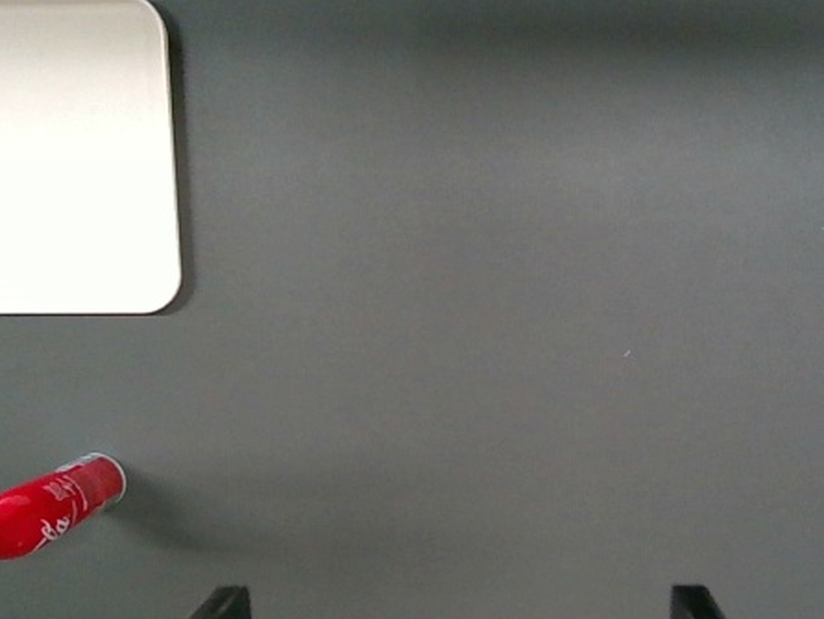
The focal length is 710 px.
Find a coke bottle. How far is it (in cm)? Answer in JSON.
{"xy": [19, 521], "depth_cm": 52.9}
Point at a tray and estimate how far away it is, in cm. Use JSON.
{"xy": [28, 152], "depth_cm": 61.3}
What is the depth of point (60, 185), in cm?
61.6
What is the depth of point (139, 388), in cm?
64.2
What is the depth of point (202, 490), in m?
0.653
